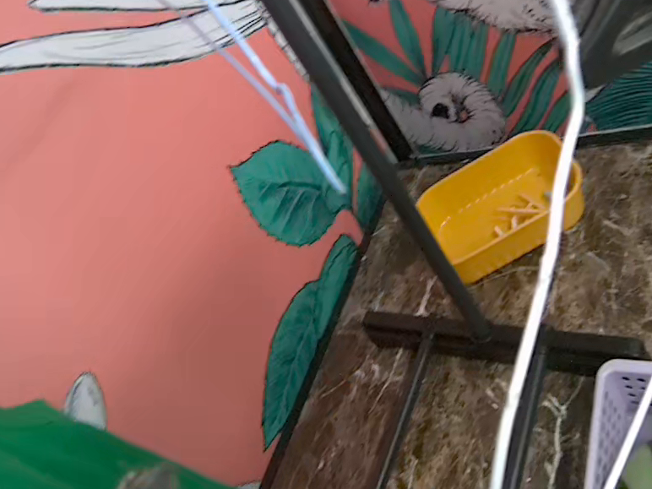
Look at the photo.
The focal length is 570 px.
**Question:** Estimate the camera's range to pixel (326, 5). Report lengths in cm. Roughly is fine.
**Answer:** Along the camera's viewing axis, pixel (326, 5) is 94 cm out.

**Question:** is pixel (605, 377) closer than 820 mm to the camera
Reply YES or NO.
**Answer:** YES.

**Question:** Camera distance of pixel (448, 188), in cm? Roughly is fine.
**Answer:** Looking through the camera, pixel (448, 188) is about 87 cm away.

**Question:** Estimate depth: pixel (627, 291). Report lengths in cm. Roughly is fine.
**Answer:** The distance from the camera to pixel (627, 291) is 66 cm.

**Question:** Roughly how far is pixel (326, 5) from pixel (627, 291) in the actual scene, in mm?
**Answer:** Between pixel (326, 5) and pixel (627, 291), the distance is 635 mm.

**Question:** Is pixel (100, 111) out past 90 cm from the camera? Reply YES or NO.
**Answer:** NO.

